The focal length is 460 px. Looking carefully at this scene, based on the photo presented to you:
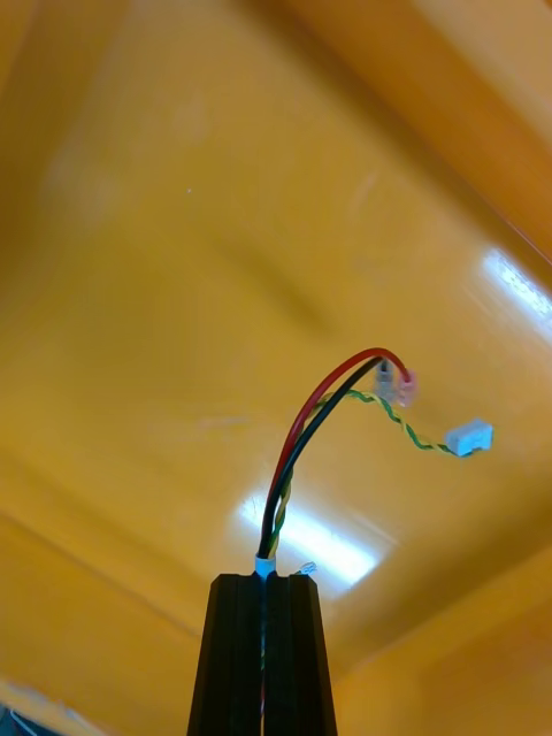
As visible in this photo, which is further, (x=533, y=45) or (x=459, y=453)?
(x=459, y=453)

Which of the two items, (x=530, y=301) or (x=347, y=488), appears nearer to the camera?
(x=530, y=301)

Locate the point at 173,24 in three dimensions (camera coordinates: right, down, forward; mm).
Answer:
(-30, -111, 145)

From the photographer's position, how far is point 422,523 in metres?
0.220

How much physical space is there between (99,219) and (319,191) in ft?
0.276

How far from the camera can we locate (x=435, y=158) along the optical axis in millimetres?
154

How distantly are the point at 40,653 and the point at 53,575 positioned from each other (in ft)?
0.123

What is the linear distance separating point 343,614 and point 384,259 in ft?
0.648

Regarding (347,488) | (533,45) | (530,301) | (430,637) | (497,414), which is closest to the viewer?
(533,45)

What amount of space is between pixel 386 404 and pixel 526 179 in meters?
0.096

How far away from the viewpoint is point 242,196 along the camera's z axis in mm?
165

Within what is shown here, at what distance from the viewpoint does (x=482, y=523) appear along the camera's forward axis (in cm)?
21.7

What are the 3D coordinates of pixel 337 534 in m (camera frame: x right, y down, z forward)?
(0.036, 0.084, 0.228)

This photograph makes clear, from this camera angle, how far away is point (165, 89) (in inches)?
6.04

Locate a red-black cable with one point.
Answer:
(316,421)

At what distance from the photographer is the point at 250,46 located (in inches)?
5.75

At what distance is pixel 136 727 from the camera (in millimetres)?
221

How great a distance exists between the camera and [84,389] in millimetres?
207
